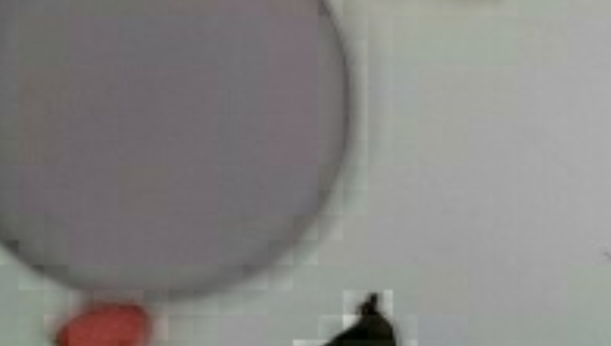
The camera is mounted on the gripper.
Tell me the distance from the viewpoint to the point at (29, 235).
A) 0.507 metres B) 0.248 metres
A) 0.507 metres

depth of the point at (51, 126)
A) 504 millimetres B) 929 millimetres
A) 504 millimetres

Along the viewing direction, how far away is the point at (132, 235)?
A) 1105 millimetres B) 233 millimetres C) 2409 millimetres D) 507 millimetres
D) 507 millimetres

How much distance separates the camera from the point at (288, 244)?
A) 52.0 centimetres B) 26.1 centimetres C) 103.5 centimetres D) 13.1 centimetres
A) 52.0 centimetres

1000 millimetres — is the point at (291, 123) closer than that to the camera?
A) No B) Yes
B) Yes

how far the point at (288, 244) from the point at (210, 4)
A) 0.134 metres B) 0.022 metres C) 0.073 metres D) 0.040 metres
A) 0.134 metres

